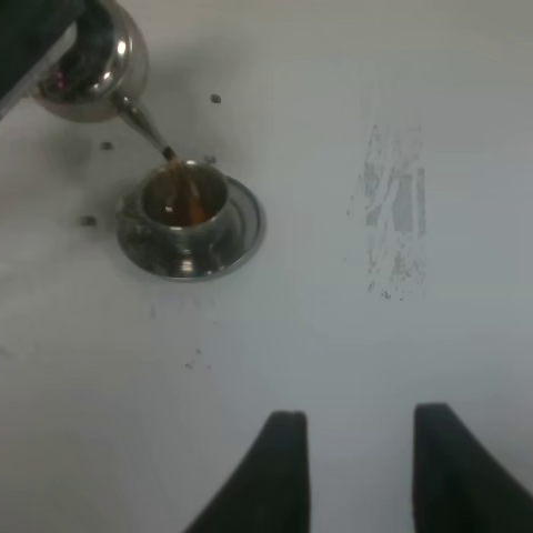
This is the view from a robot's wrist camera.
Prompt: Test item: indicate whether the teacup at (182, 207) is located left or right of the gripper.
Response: Left.

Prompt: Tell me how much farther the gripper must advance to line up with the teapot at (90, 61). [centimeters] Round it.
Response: 25cm.

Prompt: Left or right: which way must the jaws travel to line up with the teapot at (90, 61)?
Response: Left.

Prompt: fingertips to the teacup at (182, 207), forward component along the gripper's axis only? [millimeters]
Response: 319mm.

